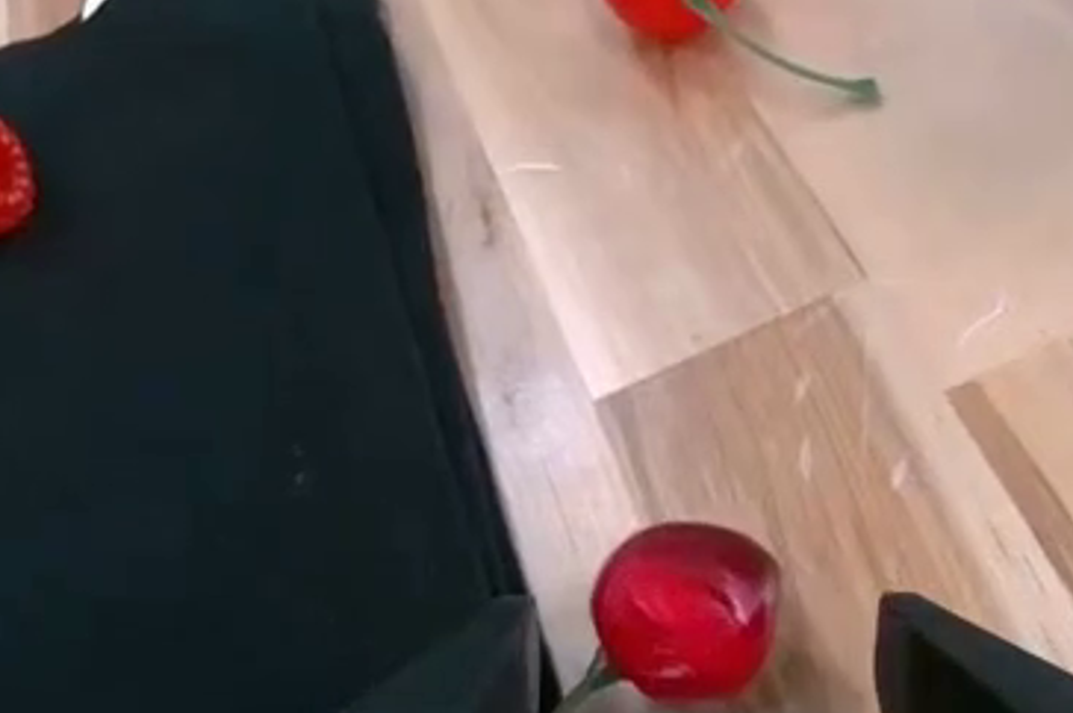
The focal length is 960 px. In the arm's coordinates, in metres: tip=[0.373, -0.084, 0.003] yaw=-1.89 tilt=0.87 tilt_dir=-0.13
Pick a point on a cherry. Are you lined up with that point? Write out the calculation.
Cherry: pixel (682, 608)
Where the gripper would land if lowered vertically: (722, 634)
Gap right in the image ≈ -0.004 m
Gap up in the image ≈ 0.002 m
Image right, in the arm's axes = (cos(yaw), sin(yaw)) = (cos(-1.89), sin(-1.89)) = (-0.314, -0.949)
Image up, in the arm's axes = (-sin(yaw), cos(yaw)) = (0.949, -0.314)
Move = gap right * image right + gap up * image up = -0.004 * (-0.314, -0.949) + 0.002 * (0.949, -0.314) = (0.003, 0.003) m
Target = tip + move = (0.373, -0.084) + (0.003, 0.003) = (0.376, -0.081) m
Distance to move = sqrt(0.003^2 + 0.003^2) = 0.004 m
Lined up (within 0.02 m)? 0.004 < 0.02, so yes
